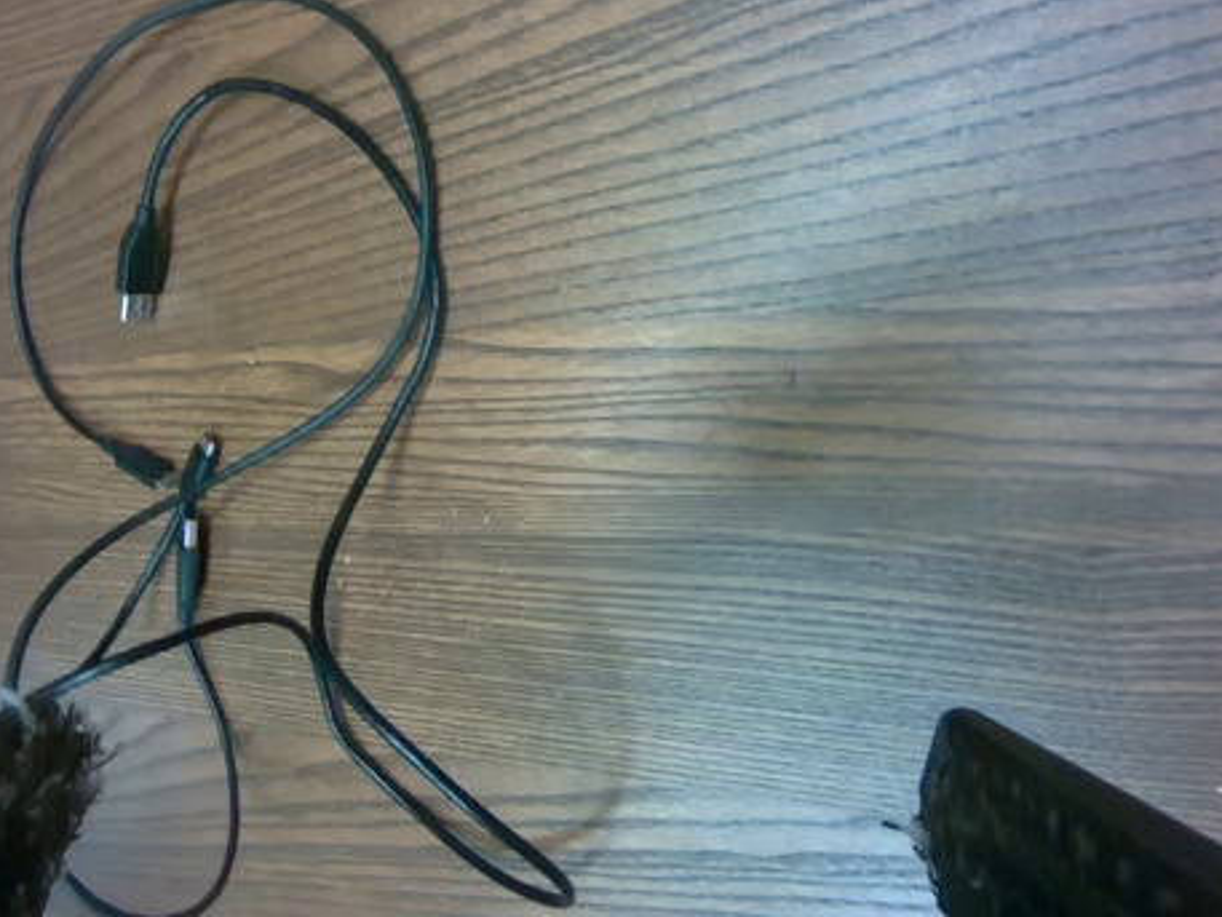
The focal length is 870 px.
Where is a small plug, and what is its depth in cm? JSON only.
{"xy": [140, 279], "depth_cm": 35.2}
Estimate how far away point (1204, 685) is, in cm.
23.8
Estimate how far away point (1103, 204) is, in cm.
23.0
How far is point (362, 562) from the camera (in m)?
0.342
